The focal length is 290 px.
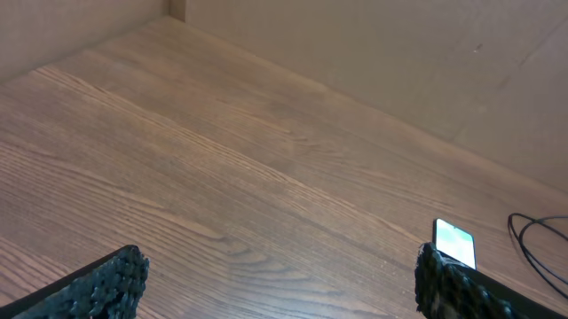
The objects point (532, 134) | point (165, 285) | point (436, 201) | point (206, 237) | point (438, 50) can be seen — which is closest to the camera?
point (165, 285)

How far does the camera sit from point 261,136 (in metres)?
0.581

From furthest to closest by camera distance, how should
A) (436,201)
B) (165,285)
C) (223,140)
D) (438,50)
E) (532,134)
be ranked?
(532,134)
(438,50)
(436,201)
(223,140)
(165,285)

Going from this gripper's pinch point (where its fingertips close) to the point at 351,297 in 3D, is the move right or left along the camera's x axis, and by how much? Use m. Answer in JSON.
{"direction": "right", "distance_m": 0.095}

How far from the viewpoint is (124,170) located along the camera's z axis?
1.444 feet

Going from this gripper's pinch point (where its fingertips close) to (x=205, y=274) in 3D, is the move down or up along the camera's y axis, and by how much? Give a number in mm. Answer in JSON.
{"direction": "down", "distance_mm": 114}

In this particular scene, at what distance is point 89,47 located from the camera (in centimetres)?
62.5

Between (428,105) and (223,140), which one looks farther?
(428,105)

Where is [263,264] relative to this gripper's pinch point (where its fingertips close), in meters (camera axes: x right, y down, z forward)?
(-0.029, 0.112, 0.306)

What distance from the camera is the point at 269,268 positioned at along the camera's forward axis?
39.8 cm

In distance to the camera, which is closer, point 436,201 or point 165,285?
point 165,285

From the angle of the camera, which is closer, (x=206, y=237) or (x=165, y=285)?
(x=165, y=285)

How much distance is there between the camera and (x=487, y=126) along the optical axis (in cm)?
72.9

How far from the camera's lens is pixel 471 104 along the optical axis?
0.711 meters

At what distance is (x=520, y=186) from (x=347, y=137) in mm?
475

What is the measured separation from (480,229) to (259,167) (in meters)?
0.460

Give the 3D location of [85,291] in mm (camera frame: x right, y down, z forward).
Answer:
(-49, 32, 70)

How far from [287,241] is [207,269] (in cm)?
12.2

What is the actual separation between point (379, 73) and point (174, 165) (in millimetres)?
549

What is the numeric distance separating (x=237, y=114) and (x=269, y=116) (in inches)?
2.78

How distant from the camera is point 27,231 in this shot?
34.7cm

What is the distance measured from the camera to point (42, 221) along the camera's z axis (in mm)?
359

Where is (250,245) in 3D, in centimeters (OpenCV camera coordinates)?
(-4.9, 12.3, 41.4)

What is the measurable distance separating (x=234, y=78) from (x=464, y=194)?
59.2 centimetres

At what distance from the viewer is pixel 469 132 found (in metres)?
0.753

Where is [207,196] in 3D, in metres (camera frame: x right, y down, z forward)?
(-0.121, 0.057, 0.450)

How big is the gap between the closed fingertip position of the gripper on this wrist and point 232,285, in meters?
0.311
